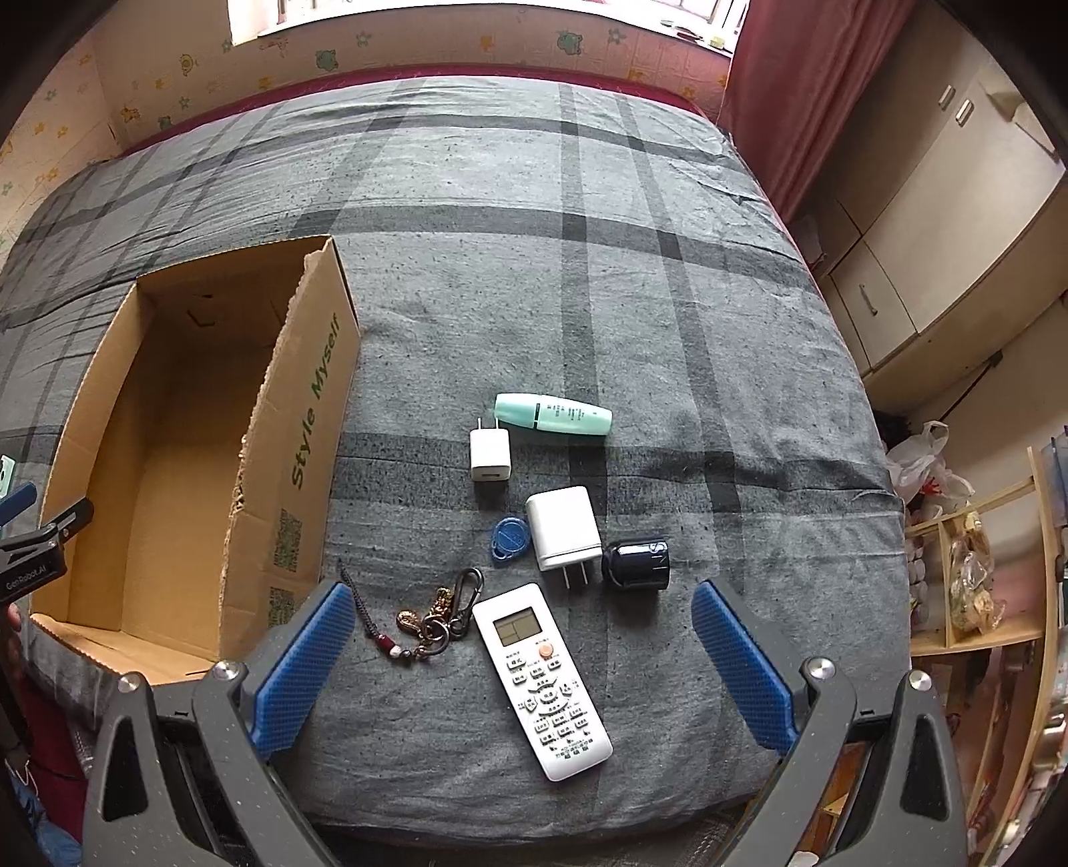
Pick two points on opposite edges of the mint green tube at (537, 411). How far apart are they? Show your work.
Physical size ~ 8.8 cm
Opposite edges: (495, 405), (612, 422)
Size in the image = sqrt((612 - 495)**2 + (422 - 405)**2) = 118 px
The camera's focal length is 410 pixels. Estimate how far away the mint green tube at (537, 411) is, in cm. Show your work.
Depth = focal length * physical size / size in the image = 410 * 8.8 / 118 = 30.6 cm
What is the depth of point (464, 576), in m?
0.275
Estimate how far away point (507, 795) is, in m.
0.213
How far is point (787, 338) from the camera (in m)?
0.387
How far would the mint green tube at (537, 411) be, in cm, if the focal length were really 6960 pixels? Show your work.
Depth = focal length * physical size / size in the image = 6960 * 8.8 / 118 = 519.1 cm
